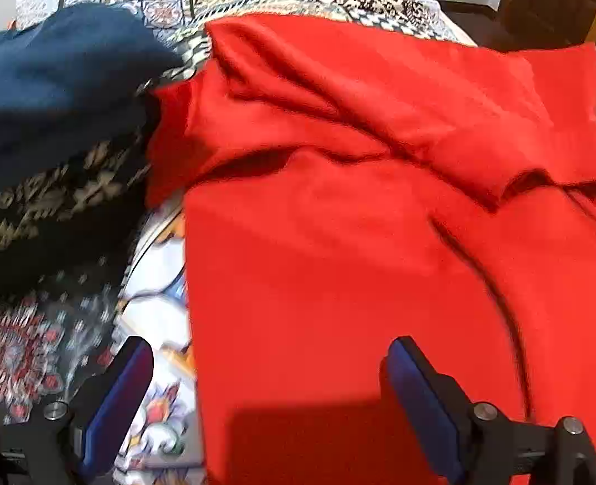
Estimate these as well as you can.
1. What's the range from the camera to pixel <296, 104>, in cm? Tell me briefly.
Maybe 22.4 cm.
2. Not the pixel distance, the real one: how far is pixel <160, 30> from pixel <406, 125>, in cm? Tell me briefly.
roughly 42.3 cm
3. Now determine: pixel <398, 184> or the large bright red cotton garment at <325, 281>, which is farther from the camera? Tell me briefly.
pixel <398, 184>
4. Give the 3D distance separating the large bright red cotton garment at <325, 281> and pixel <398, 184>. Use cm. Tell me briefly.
The distance is about 8.1 cm.
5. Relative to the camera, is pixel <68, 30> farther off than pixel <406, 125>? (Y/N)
N
